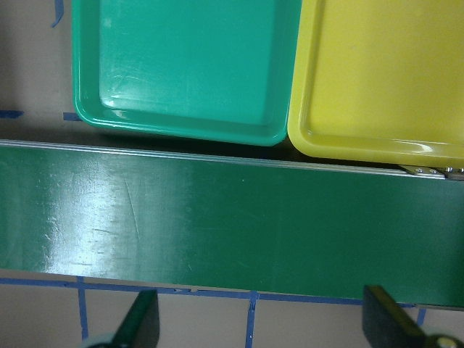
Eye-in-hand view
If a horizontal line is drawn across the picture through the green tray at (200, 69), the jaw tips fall below it.
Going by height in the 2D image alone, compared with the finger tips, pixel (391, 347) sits lower.
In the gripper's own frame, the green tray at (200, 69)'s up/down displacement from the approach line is 153 mm up.
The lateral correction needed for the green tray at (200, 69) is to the left.
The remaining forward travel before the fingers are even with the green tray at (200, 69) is 250 mm.
